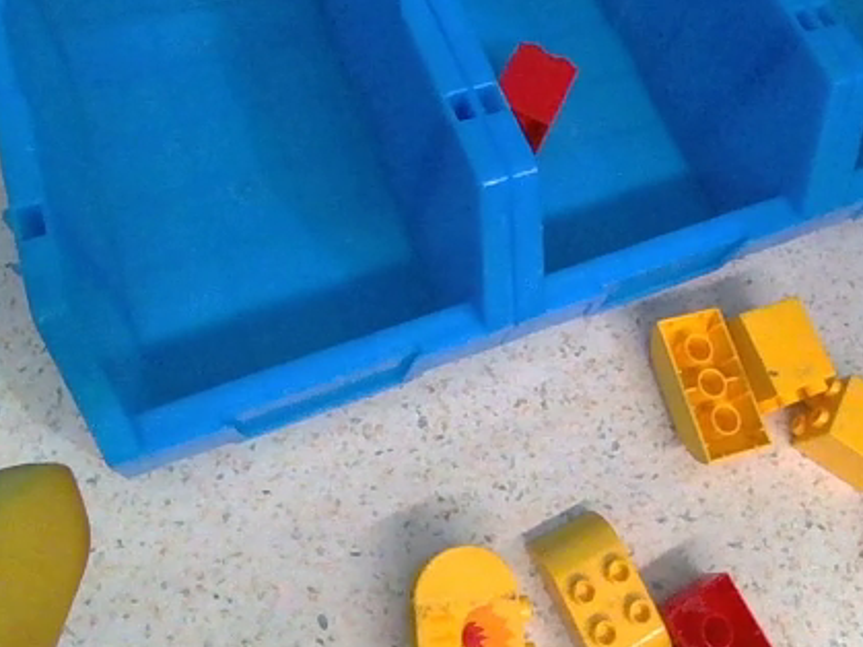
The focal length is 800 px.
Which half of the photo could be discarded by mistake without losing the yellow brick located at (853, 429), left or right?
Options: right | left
left
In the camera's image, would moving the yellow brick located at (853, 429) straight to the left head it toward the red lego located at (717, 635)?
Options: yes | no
yes
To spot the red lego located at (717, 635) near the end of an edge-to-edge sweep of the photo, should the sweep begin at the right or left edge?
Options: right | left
left
